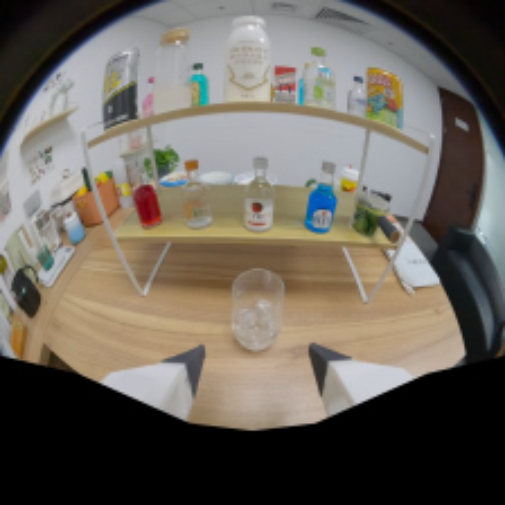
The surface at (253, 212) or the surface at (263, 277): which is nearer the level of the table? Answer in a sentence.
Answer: It's the surface at (263, 277).
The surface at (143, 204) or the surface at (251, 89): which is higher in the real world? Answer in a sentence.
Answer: It's the surface at (251, 89).
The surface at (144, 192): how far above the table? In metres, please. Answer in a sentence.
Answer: Its height is 0.219 metres.
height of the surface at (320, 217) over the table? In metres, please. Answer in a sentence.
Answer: It's 0.185 metres up.
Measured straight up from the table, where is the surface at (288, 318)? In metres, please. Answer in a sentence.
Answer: It's 0.000 metres up.
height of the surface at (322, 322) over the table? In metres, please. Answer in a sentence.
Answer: Its height is 0.000 metres.
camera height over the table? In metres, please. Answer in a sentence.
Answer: It's 0.315 metres up.
